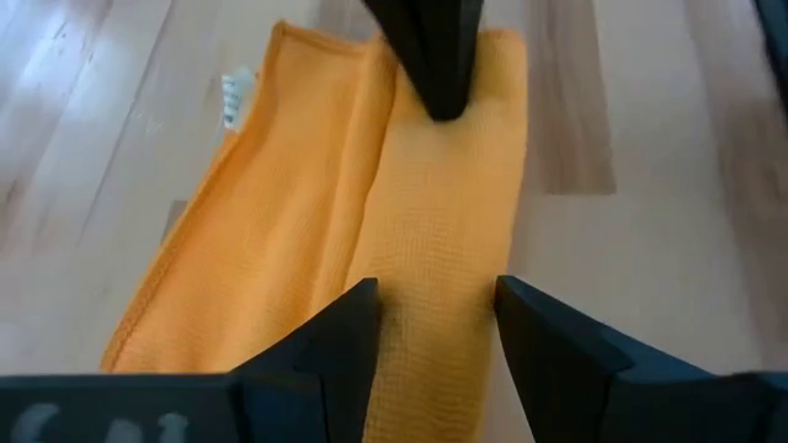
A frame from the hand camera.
The white label at 235,96: how do the jaws need to move on all three axes to get there? Give it in mm. Tell me briefly.
89 millimetres left, 49 millimetres up and 107 millimetres forward, gripper frame.
